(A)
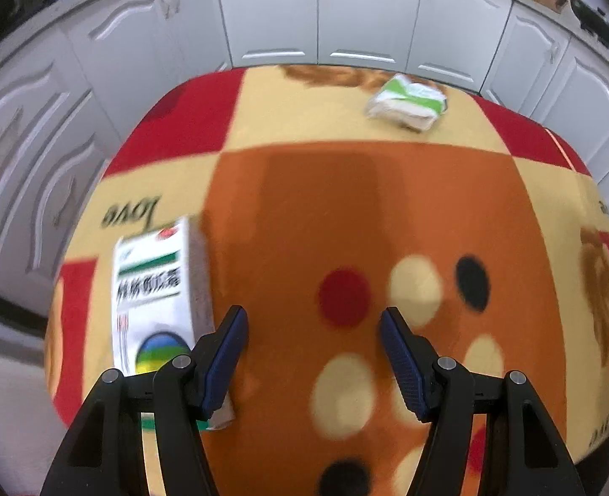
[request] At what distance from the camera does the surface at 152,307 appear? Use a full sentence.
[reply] The surface at 152,307 has a depth from the camera of 10.4 centimetres.
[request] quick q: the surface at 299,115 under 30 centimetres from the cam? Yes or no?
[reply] Yes
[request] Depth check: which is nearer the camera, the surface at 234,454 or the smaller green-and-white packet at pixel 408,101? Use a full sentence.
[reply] Between the surface at 234,454 and the smaller green-and-white packet at pixel 408,101, the lens is nearest to the surface at 234,454.
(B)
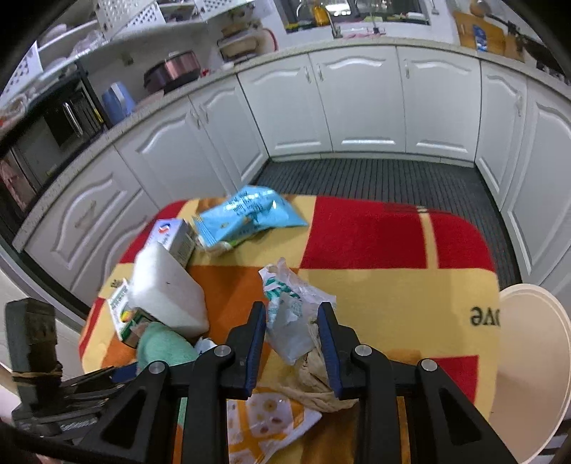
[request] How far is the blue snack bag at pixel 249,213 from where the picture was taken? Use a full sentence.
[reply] The scene depth at the blue snack bag at pixel 249,213 is 22.1 centimetres.
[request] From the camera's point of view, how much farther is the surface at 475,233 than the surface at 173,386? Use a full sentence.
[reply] The difference in camera distance, the surface at 475,233 minus the surface at 173,386, is 11.9 centimetres.
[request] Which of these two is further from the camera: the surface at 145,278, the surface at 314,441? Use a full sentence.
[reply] Of the surface at 145,278 and the surface at 314,441, the one with the larger depth is the surface at 145,278.
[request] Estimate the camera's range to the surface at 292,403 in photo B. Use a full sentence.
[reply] The surface at 292,403 in photo B has a depth from the camera of 11.0 centimetres.
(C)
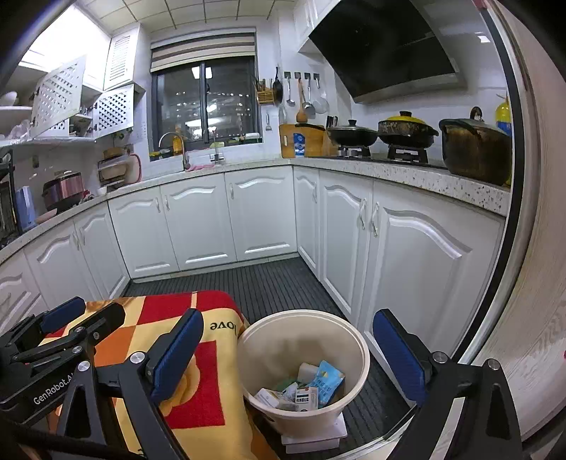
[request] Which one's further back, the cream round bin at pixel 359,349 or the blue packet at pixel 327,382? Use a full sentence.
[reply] As for the cream round bin at pixel 359,349 and the blue packet at pixel 327,382, the farther away is the blue packet.
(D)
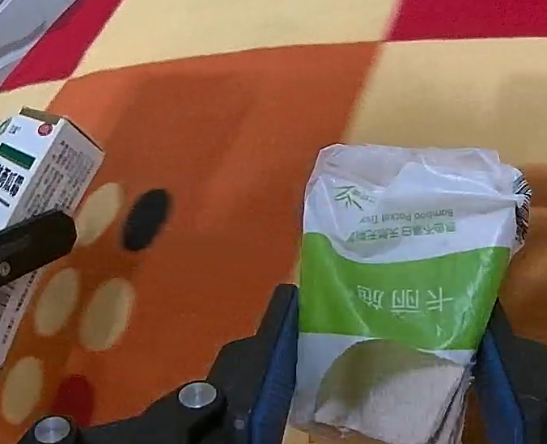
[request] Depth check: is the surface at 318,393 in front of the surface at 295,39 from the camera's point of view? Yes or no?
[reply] Yes
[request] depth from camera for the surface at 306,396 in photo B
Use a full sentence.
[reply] The estimated depth of the surface at 306,396 in photo B from the camera is 10.9 centimetres.
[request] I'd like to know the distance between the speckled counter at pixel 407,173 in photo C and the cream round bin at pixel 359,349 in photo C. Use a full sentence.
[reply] In the real scene, the speckled counter at pixel 407,173 in photo C and the cream round bin at pixel 359,349 in photo C are separated by 40.7 centimetres, point to point.
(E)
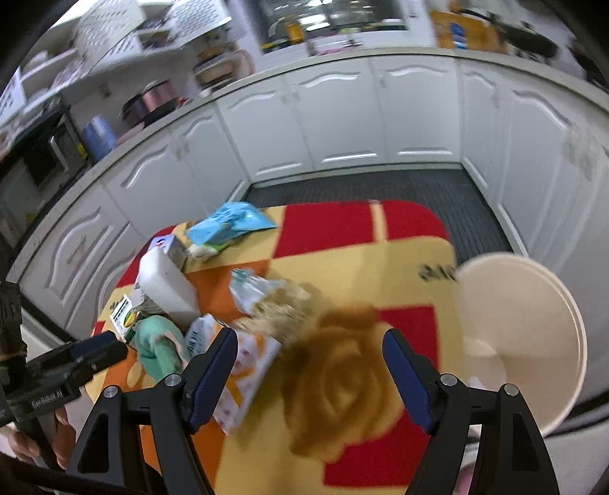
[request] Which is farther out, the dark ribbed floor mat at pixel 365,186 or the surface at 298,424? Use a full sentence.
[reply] Of the dark ribbed floor mat at pixel 365,186 and the surface at 298,424, the more distant from the viewpoint is the dark ribbed floor mat at pixel 365,186.
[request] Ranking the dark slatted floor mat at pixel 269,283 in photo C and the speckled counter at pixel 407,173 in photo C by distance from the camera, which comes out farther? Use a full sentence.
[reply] Given the dark slatted floor mat at pixel 269,283 in photo C and the speckled counter at pixel 407,173 in photo C, the farther one from the lens is the dark slatted floor mat.
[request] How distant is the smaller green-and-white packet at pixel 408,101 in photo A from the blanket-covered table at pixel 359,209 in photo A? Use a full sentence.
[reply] From the blanket-covered table at pixel 359,209 in photo A to the smaller green-and-white packet at pixel 408,101 in photo A it is 10.6 centimetres.
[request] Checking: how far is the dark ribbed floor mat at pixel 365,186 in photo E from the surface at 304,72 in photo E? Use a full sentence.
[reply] The Euclidean distance from the dark ribbed floor mat at pixel 365,186 in photo E to the surface at 304,72 in photo E measures 72.5 centimetres.
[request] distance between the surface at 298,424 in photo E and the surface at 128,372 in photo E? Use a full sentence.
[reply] Taking depth into account, the surface at 298,424 in photo E and the surface at 128,372 in photo E are 24.9 centimetres apart.
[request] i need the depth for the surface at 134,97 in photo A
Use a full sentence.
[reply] Relative to the camera, the surface at 134,97 in photo A sits at a depth of 51.0 centimetres.
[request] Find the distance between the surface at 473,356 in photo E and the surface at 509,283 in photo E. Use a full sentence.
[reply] From the surface at 473,356 in photo E to the surface at 509,283 in photo E it is 19.5 centimetres.
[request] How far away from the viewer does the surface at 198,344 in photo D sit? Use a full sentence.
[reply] The estimated depth of the surface at 198,344 in photo D from the camera is 19.9 centimetres.
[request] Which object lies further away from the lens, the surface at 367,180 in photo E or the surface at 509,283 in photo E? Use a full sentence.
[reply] When the surface at 367,180 in photo E and the surface at 509,283 in photo E are compared by camera distance, the farther is the surface at 367,180 in photo E.
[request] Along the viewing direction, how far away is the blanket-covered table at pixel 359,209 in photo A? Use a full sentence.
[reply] The blanket-covered table at pixel 359,209 in photo A lies at roughly 15.2 centimetres from the camera.
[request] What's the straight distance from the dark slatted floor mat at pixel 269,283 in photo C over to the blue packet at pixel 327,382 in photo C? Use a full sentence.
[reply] The straight-line distance between the dark slatted floor mat at pixel 269,283 in photo C and the blue packet at pixel 327,382 in photo C is 98.8 centimetres.
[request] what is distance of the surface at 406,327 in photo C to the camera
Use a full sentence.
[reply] The z-distance from the camera to the surface at 406,327 in photo C is 55.9 centimetres.
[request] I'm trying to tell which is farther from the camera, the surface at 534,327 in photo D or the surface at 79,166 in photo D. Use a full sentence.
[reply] Of the surface at 534,327 in photo D and the surface at 79,166 in photo D, the one farther from the camera is the surface at 79,166 in photo D.
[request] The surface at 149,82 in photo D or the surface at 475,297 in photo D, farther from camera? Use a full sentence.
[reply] Of the two, the surface at 149,82 in photo D and the surface at 475,297 in photo D, the farther is the surface at 149,82 in photo D.
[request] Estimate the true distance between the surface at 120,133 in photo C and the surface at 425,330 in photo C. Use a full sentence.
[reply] The actual distance between the surface at 120,133 in photo C and the surface at 425,330 in photo C is close to 249.6 centimetres.
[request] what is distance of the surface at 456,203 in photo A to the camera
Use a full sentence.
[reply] The range from the camera to the surface at 456,203 in photo A is 15.2 centimetres.
